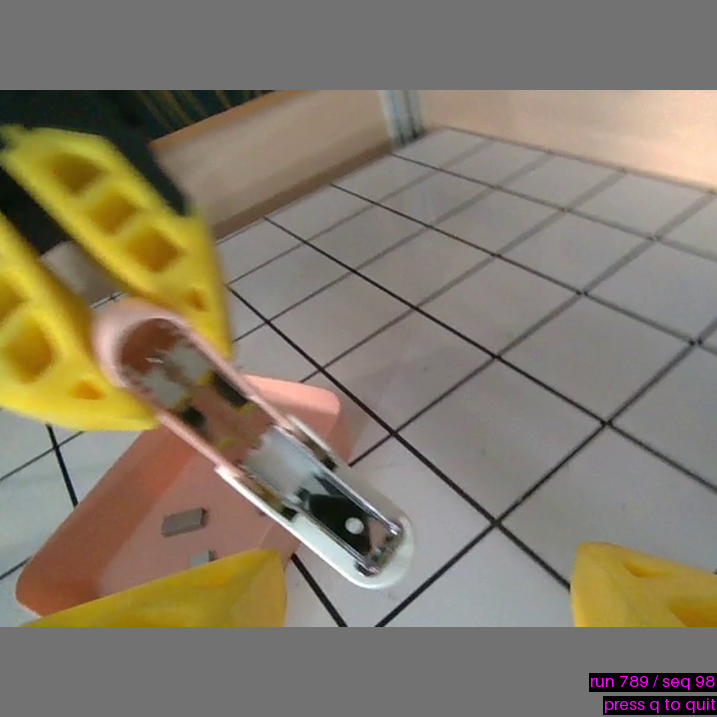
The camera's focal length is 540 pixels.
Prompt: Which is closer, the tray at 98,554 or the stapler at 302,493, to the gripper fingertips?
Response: The stapler.

